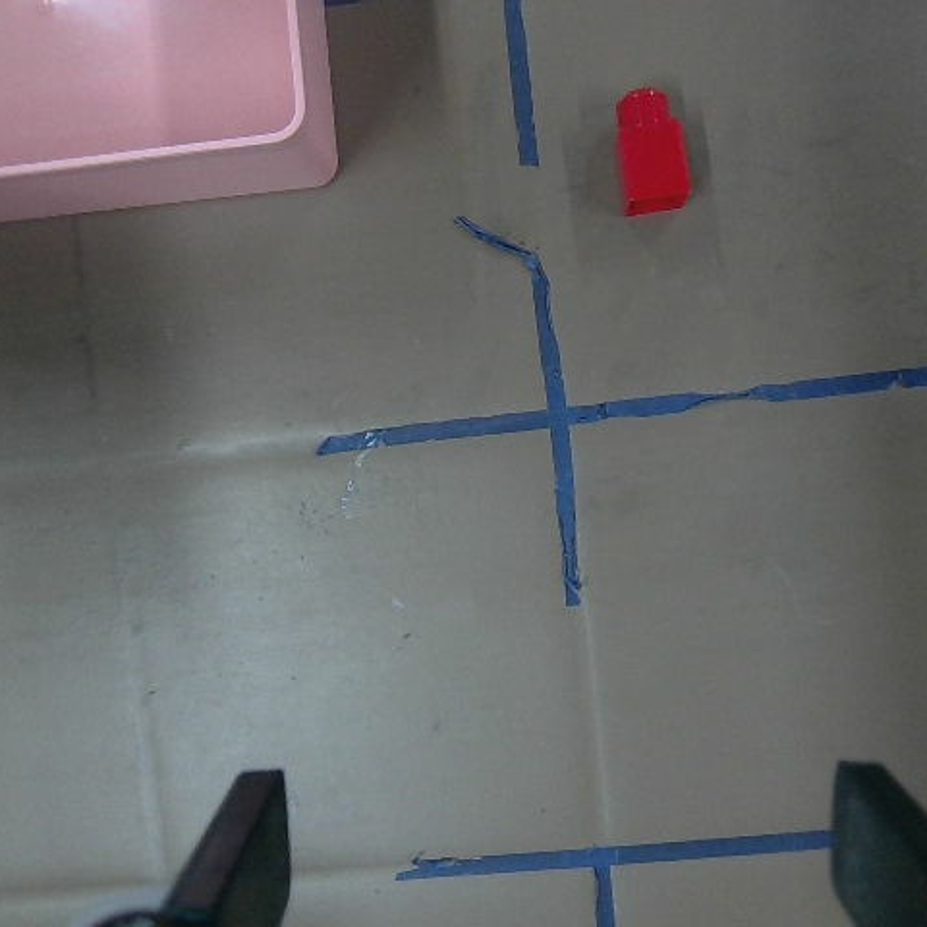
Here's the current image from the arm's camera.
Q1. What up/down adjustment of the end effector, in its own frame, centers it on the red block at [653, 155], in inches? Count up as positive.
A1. 7.0

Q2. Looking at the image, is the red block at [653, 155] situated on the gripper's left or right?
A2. right

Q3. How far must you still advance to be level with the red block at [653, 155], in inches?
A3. 12.0

